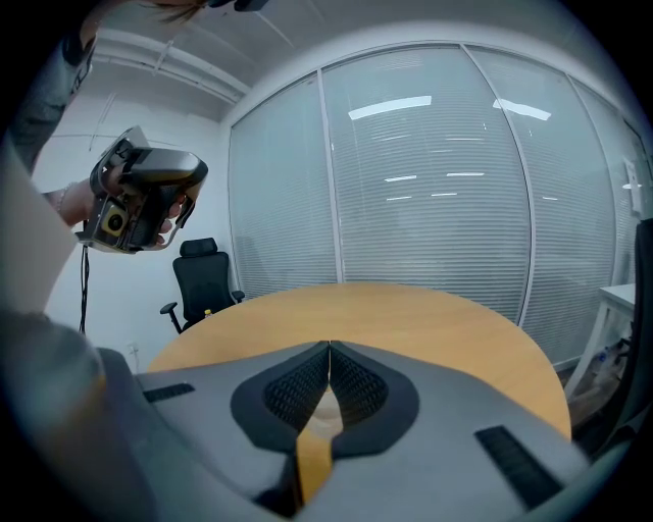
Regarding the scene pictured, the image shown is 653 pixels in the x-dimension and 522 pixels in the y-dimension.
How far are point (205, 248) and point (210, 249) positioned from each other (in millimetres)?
50

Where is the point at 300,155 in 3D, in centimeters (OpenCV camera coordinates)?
(-18.9, -72.5, 89.7)

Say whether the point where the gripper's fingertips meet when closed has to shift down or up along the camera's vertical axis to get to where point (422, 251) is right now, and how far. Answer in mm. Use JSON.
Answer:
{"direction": "up", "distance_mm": 116}

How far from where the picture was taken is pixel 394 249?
0.76 m

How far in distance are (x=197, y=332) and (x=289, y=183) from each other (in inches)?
38.71

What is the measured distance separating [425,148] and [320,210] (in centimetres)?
67.8

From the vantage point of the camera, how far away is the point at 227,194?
126.4 centimetres

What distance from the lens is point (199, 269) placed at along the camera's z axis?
1.14 m

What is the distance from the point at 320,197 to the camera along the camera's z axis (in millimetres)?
889

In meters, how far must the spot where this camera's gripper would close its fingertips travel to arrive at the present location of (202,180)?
0.18

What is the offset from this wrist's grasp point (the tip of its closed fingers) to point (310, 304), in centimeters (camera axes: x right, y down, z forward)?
(-6.5, 10.9, 49.1)

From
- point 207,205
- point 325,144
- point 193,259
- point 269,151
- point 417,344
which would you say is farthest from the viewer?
point 207,205

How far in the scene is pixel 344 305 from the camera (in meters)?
0.56

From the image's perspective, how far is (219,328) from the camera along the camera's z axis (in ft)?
1.34

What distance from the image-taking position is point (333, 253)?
0.92 m

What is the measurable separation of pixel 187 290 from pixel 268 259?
0.81 m

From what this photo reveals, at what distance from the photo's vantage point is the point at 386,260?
793mm

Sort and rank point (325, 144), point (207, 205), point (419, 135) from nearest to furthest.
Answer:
point (419, 135) < point (325, 144) < point (207, 205)

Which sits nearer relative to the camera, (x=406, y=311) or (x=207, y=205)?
(x=406, y=311)

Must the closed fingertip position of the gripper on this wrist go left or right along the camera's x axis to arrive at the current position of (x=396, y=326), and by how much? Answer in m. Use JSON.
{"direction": "right", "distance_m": 0.185}

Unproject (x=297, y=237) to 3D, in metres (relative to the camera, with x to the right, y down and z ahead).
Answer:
(-0.209, -0.178, 1.006)

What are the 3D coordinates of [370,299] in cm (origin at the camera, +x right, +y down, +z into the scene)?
(16.6, 14.0, 58.6)

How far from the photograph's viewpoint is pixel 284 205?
101.3 cm

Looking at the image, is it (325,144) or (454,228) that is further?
(325,144)

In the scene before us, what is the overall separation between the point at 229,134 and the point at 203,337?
1.92 meters

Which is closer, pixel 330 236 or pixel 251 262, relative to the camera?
pixel 330 236

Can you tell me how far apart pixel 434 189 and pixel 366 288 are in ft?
1.97
